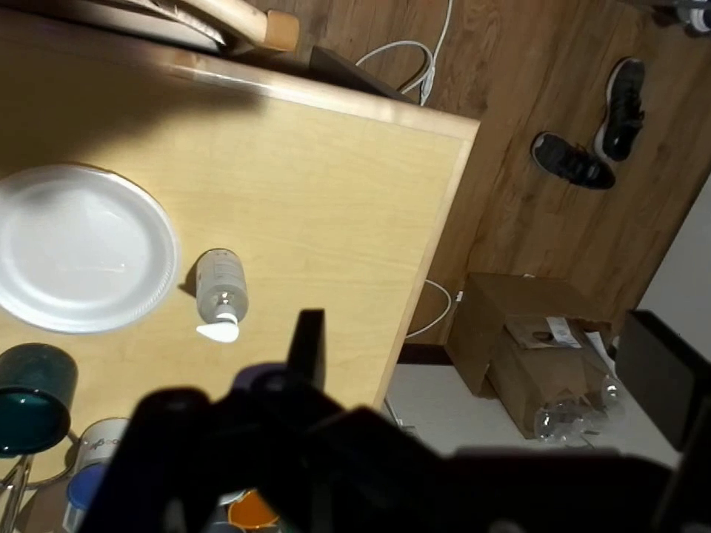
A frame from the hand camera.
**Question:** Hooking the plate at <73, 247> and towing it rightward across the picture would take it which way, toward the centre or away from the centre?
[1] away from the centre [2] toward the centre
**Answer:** [2]

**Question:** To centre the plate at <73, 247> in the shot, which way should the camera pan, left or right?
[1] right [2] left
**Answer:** [2]

